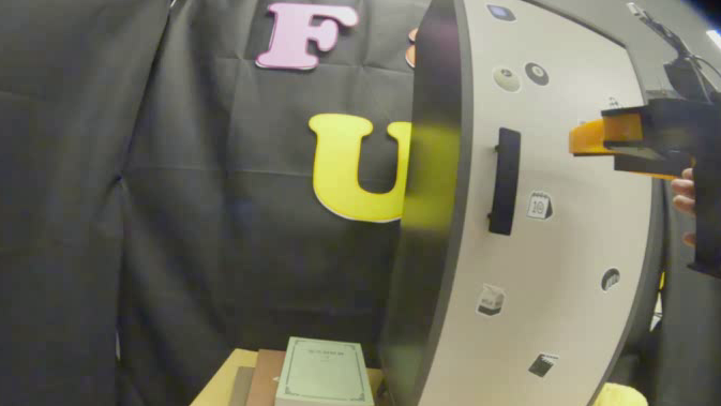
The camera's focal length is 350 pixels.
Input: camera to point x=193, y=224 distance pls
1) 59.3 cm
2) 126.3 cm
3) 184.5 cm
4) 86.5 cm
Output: 4)
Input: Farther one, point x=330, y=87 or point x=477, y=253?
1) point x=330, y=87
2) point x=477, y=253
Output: 1)
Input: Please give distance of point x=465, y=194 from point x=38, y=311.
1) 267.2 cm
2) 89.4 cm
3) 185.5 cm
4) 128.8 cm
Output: 2)
